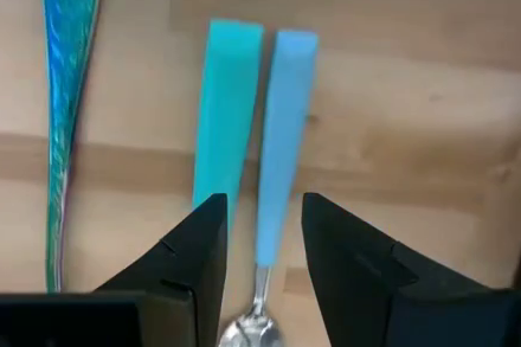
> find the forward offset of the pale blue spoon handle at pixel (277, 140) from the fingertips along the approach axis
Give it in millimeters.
Still 38 millimeters.
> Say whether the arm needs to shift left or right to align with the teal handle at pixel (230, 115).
Left, that's it.
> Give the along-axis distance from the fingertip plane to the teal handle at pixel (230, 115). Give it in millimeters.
38 millimeters along the approach axis.
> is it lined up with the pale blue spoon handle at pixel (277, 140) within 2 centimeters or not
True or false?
true
